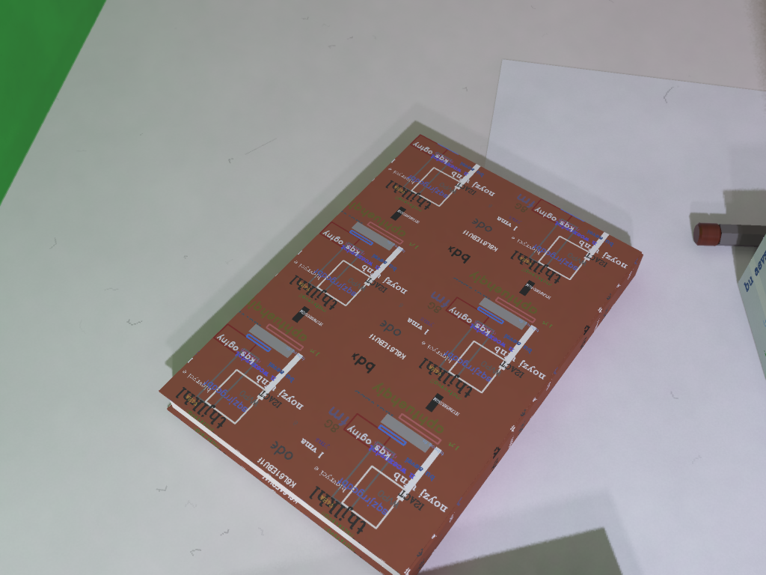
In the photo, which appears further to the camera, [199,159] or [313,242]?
[199,159]

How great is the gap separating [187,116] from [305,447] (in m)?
0.211

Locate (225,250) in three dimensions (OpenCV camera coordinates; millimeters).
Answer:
(-74, -17, 409)

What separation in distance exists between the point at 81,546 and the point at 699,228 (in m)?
0.297

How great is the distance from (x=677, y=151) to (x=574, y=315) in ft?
0.429

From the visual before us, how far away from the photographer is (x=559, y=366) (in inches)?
13.91

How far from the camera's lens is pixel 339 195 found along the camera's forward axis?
42.8 centimetres

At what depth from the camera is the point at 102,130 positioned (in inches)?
17.88

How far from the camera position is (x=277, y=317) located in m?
0.366

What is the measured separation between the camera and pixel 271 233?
0.414 m

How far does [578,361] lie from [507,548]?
0.088 m

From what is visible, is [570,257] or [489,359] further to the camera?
[570,257]

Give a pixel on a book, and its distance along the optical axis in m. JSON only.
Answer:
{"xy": [404, 351], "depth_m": 0.357}

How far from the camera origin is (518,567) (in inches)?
12.70

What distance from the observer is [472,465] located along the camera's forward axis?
0.328 metres

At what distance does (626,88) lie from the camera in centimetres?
47.0

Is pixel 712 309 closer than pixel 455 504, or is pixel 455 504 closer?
pixel 455 504

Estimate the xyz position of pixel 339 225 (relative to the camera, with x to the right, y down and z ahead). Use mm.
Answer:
(-19, -28, 395)
